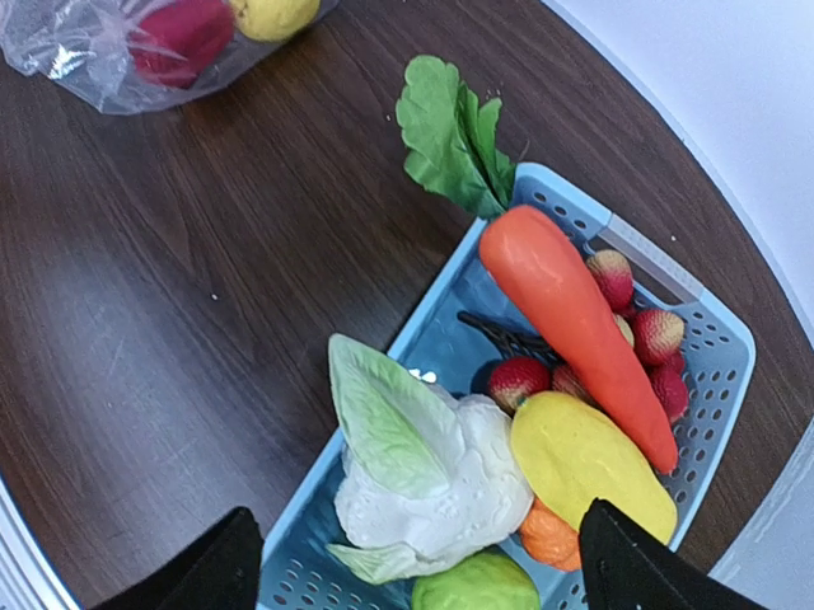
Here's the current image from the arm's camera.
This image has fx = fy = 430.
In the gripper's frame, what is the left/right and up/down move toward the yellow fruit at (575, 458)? Go 2.9 inches right and 2.0 inches down.
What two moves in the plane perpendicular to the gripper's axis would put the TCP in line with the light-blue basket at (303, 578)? Move 2.7 inches left and 6.1 inches down.
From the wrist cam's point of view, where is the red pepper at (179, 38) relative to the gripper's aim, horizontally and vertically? Adjust 7.2 inches left and 6.7 inches up.
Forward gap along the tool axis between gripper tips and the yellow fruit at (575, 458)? Looks like 3.0 inches.
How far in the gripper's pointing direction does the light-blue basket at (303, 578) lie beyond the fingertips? Still 2.8 inches.
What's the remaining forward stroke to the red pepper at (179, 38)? 10.0 inches in the pointing direction.
